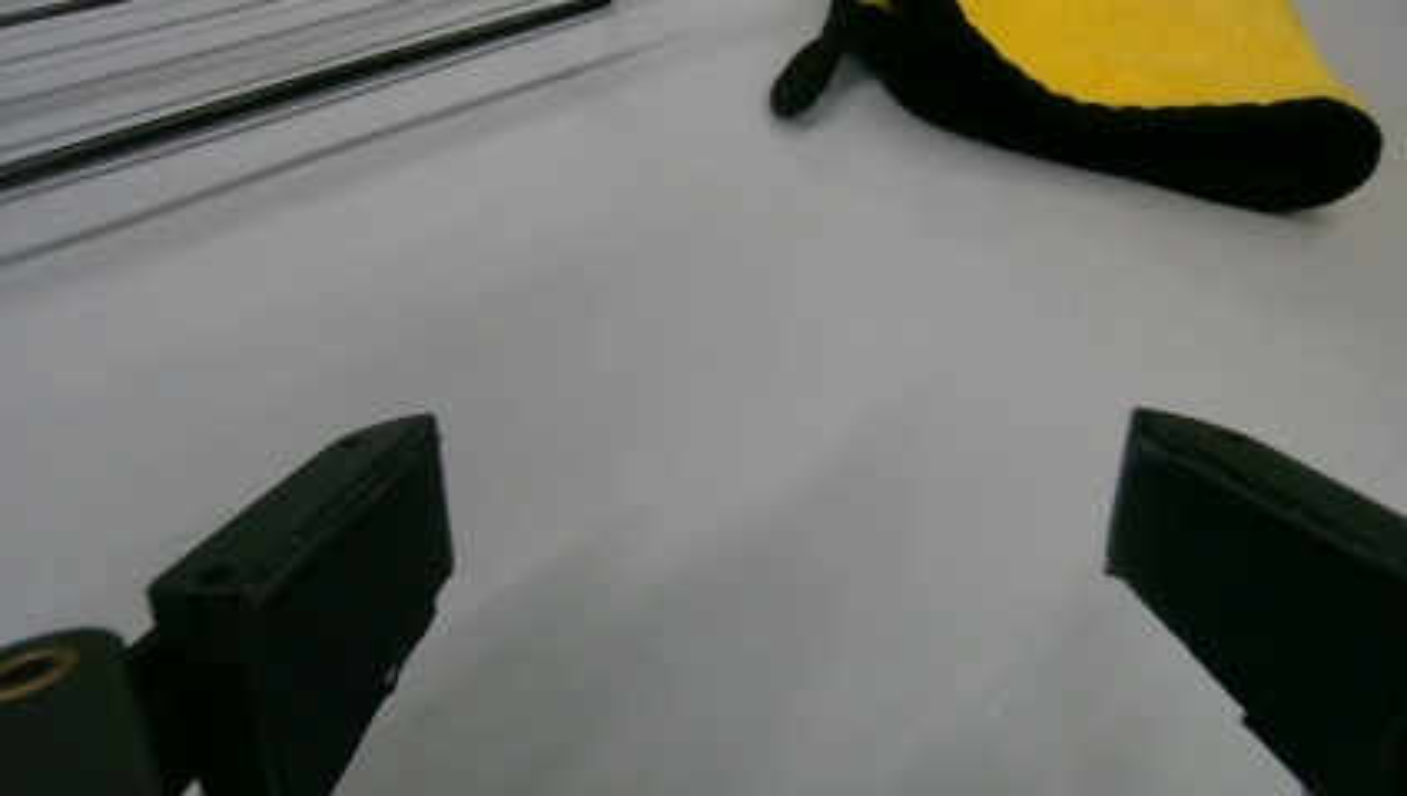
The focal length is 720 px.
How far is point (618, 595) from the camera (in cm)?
12.7
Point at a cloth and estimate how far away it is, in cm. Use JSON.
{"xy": [1163, 64], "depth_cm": 21.4}
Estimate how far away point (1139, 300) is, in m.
0.181
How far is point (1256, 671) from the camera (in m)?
0.071
